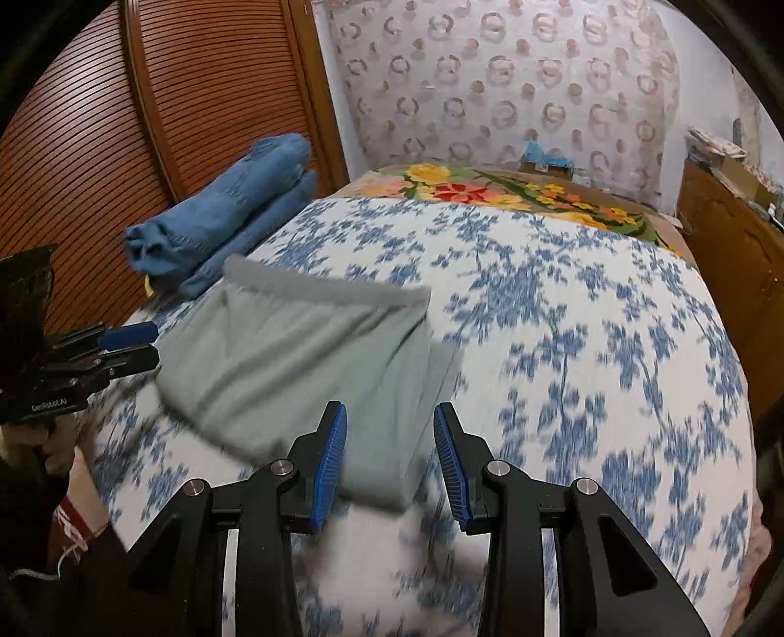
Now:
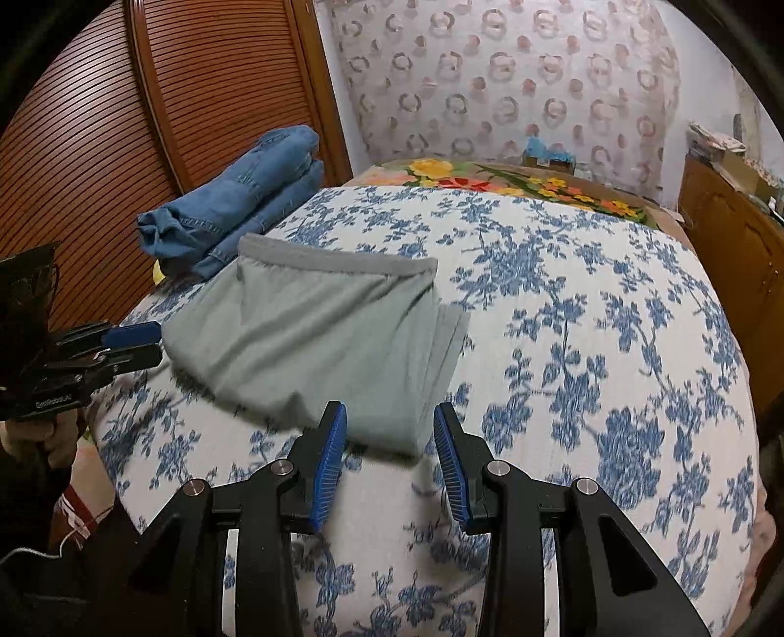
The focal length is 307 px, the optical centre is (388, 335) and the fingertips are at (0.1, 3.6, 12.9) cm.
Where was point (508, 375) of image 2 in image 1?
[502, 419]
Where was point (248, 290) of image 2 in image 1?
[233, 318]
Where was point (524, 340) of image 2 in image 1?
[520, 378]
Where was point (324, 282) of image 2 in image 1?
[312, 312]
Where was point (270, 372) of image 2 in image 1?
[255, 411]
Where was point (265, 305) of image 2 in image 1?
[250, 335]
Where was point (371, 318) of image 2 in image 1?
[361, 353]
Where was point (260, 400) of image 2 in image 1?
[245, 442]
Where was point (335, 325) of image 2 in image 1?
[325, 359]
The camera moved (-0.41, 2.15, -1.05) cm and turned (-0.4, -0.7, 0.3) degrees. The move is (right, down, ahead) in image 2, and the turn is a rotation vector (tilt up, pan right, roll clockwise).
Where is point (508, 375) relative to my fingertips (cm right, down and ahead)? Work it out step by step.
Same point in image 1: (502, 419)
Lens distortion: too large to triangulate
Estimated depth ≈ 16.8 cm
Right of the camera ≈ 7.0 cm
Down from the camera ≈ 2.3 cm
Offset = (right, down, depth) − fingertips = (7.0, 2.3, 16.8) − (0.1, 3.6, 12.9) = (6.9, -1.3, 3.9) cm
Would the fingertips close on that exact spot? no
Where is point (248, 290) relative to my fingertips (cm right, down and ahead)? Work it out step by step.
Same point in image 1: (233, 318)
Lens distortion: too large to triangulate
Estimated depth ≈ 21.6 cm
Right of the camera ≈ -10.7 cm
Down from the camera ≈ -3.5 cm
Offset = (right, down, depth) − fingertips = (-10.7, -3.5, 21.6) − (0.1, 3.6, 12.9) = (-10.8, -7.1, 8.7) cm
Would the fingertips close on that exact spot? no
